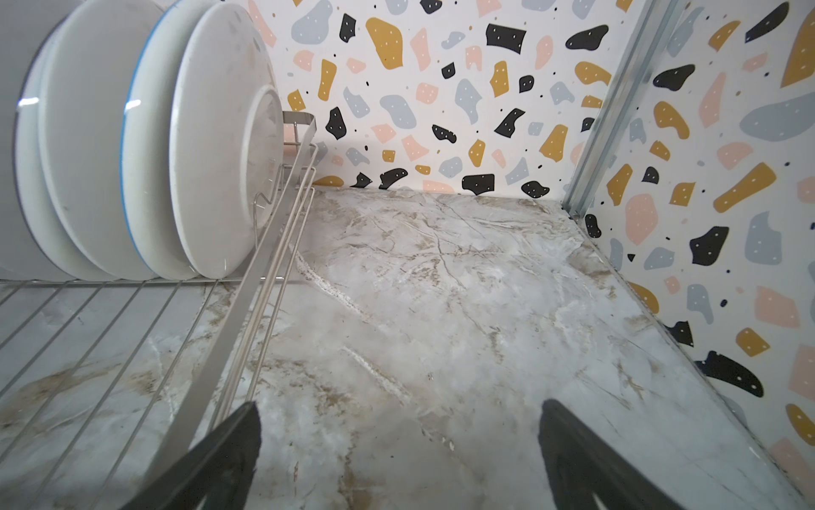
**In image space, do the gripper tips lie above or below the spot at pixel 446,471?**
above

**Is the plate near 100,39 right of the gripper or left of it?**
left

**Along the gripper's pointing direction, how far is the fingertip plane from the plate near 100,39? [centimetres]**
~12.9 cm

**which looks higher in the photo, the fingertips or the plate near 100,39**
the plate near 100,39

